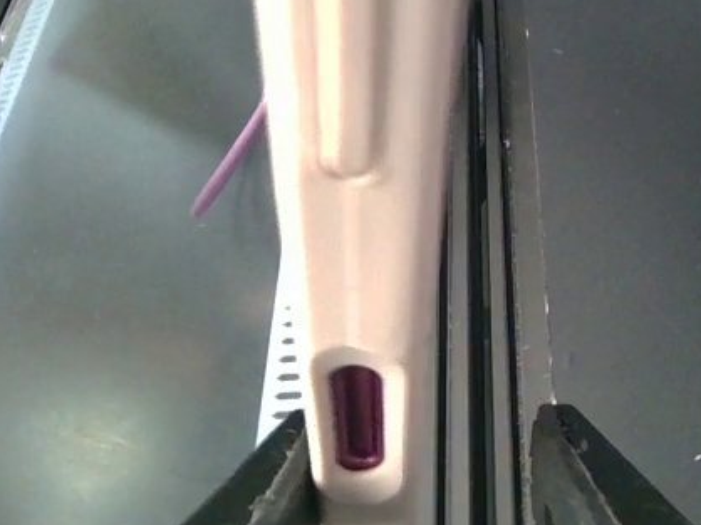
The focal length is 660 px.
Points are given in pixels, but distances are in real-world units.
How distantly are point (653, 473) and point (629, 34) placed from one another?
0.264m

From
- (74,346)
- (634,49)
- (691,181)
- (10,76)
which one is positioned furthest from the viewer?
(10,76)

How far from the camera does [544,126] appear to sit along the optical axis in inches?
15.53

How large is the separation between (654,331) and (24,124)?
589 mm

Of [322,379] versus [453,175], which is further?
[453,175]

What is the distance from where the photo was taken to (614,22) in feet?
1.317

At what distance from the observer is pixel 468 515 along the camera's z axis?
32.7 centimetres

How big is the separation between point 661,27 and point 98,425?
44.3cm

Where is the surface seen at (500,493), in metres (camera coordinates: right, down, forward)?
(0.074, 0.113, 0.325)

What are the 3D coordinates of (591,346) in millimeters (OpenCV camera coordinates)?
(124, 43, 331)

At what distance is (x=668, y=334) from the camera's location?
316 mm

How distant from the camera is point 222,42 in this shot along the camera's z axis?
567 millimetres

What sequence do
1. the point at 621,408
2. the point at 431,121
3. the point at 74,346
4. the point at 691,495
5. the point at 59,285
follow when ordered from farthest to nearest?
the point at 59,285 > the point at 74,346 > the point at 621,408 > the point at 691,495 > the point at 431,121

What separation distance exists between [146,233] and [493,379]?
29.0cm

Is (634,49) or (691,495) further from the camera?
(634,49)

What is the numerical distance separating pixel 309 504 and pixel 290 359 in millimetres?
339

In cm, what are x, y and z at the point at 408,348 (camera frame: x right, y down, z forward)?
(0.6, 0.8, 6.5)

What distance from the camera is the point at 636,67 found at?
38.2 cm

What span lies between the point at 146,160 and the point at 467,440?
0.349 meters

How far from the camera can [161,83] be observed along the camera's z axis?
579mm

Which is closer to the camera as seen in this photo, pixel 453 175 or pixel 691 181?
pixel 691 181

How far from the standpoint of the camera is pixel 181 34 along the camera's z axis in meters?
0.597

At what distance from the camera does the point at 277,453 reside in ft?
0.260
